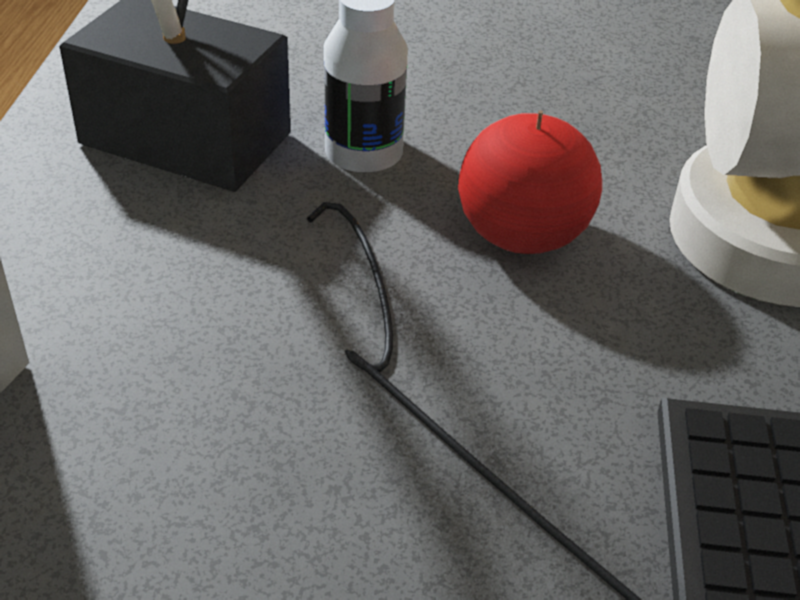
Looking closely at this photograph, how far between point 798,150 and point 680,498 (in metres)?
0.180

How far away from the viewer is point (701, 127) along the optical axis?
69.2 centimetres

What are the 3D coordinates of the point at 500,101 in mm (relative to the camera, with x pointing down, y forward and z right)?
(-128, 706, 65)

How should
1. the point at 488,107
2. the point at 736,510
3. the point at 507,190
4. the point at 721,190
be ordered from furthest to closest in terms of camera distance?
the point at 488,107, the point at 721,190, the point at 507,190, the point at 736,510

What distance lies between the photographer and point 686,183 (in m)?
0.591

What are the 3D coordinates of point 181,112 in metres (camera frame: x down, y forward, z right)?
(-0.103, 0.599, -0.120)

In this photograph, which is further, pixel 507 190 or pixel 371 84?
pixel 371 84

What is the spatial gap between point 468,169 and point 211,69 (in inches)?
5.94

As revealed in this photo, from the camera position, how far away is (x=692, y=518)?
1.481 ft

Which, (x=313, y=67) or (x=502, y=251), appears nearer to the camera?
(x=502, y=251)

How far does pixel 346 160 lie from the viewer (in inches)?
25.20

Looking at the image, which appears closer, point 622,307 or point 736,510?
point 736,510

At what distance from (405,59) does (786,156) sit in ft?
0.697

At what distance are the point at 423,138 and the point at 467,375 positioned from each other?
0.200m

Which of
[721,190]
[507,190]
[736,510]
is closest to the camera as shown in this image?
[736,510]

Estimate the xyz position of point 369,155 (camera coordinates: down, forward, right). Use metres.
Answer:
(-0.084, 0.635, -0.018)

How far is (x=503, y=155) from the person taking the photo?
0.551m

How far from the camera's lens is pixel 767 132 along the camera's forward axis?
1.675 feet

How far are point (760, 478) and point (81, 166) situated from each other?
1.345 feet

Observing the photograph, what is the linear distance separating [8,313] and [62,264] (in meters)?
0.086

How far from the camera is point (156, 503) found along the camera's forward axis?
464 millimetres

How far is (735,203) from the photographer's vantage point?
1.892 ft

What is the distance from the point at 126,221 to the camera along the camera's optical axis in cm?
60.1
